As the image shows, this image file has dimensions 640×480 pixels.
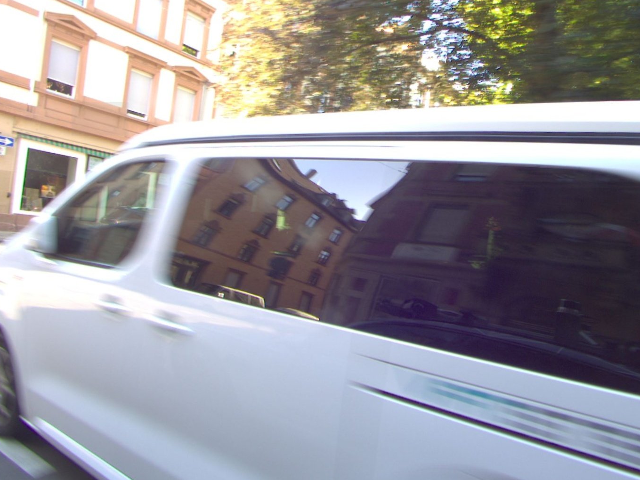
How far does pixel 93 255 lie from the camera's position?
274 cm

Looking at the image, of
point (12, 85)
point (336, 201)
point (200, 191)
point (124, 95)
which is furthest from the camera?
point (124, 95)

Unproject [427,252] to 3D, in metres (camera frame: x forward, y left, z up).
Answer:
(1.33, -0.31, -0.03)

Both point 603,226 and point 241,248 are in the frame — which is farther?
point 241,248

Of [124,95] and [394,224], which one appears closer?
[394,224]

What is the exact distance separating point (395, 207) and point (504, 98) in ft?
1.48

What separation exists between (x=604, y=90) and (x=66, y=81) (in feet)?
68.1

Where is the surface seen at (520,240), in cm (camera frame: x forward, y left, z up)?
(119, -53, 0)

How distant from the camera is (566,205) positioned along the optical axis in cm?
121

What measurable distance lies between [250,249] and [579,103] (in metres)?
1.21

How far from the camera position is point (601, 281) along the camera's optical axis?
1.08m

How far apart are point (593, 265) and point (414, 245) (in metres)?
0.48

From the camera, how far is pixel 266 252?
1687 mm

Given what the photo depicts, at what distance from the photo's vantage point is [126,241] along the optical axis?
2503 millimetres

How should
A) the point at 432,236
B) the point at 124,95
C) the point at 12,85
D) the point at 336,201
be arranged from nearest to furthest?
1. the point at 432,236
2. the point at 336,201
3. the point at 12,85
4. the point at 124,95

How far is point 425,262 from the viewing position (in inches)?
51.3

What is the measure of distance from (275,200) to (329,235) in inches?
11.3

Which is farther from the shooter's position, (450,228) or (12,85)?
(12,85)

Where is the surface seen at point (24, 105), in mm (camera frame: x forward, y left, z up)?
(17208, 10186, 4478)

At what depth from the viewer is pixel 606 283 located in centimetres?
105

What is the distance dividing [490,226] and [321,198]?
0.60 metres

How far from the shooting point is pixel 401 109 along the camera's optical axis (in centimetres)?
150

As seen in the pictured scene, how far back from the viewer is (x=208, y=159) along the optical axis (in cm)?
211
